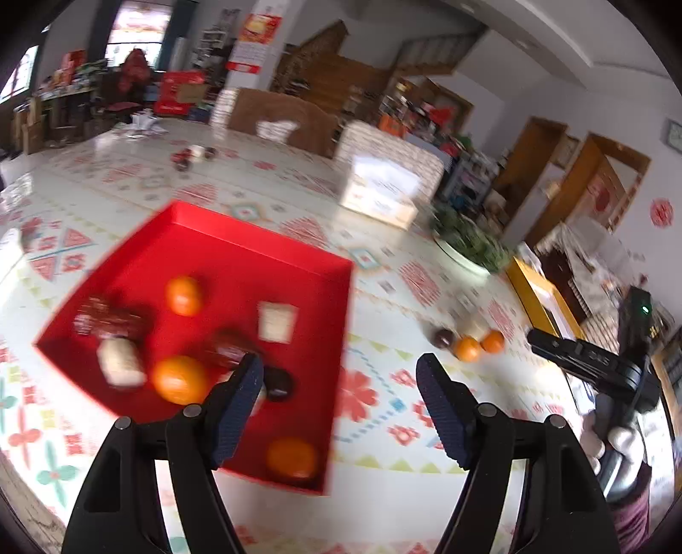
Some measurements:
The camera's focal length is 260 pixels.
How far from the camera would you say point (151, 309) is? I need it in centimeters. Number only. 19.2
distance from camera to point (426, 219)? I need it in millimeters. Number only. 619
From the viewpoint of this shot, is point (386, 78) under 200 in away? Yes
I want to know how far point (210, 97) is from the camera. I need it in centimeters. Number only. 191.7
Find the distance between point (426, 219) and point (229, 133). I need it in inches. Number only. 24.0
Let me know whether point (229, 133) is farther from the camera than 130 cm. No
